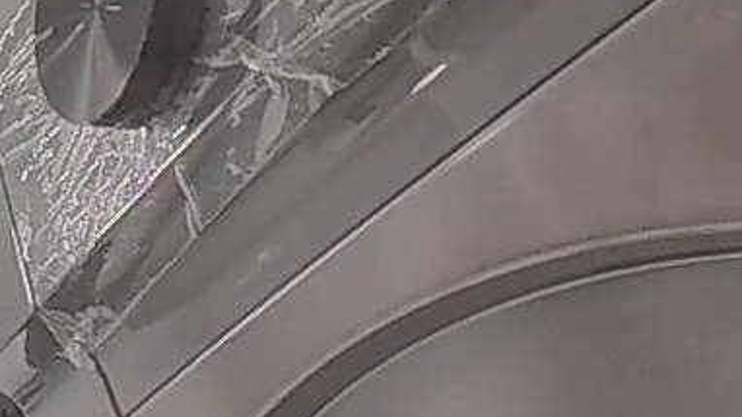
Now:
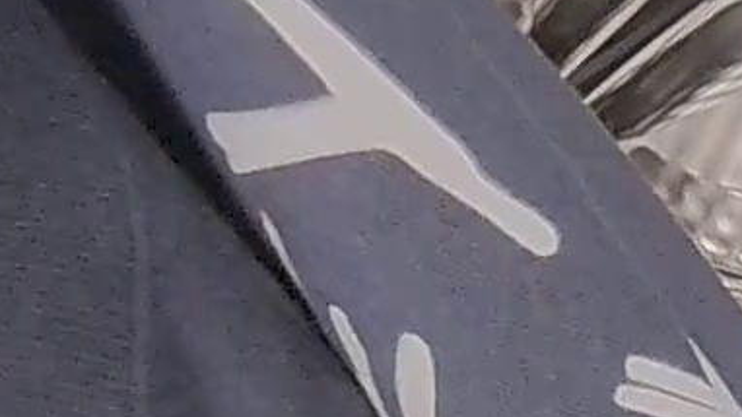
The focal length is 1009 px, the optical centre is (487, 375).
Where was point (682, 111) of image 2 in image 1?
out of view
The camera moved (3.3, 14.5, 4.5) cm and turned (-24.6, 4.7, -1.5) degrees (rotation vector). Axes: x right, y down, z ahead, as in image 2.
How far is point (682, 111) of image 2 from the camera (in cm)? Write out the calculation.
In image 1: out of view, so can't triangulate
Depth by eye ≈ 55.7 cm
